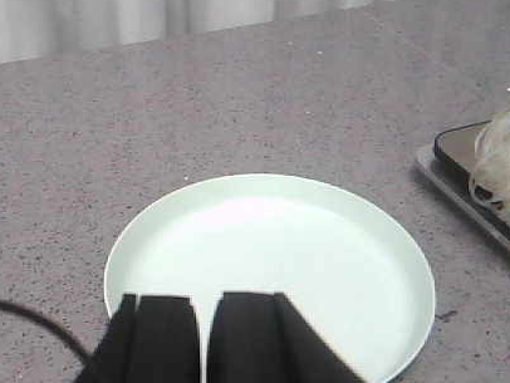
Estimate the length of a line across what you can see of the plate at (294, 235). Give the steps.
Actual size ≈ 18.1 cm
Edge pixels: (113, 251), (433, 296)
Size in the image = √((433 − 113)² + (296 − 251)²) = 323 px
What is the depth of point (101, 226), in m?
0.414
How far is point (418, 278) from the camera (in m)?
0.345
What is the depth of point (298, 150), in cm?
48.3
